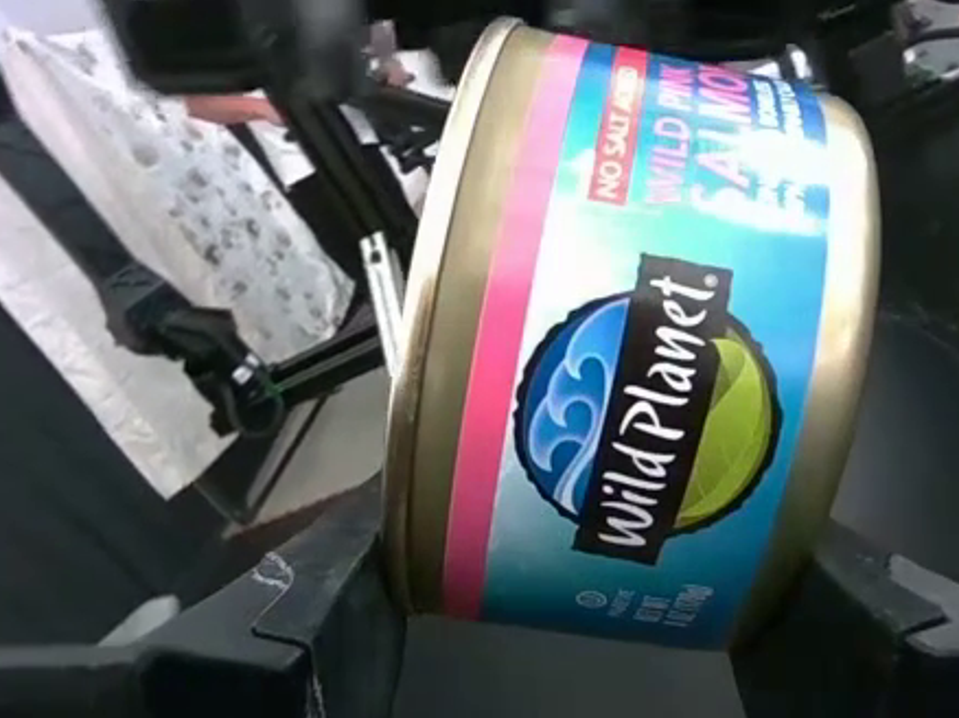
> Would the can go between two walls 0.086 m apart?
Yes.
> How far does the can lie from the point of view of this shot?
~0.072 m.
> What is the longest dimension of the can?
~0.070 m.
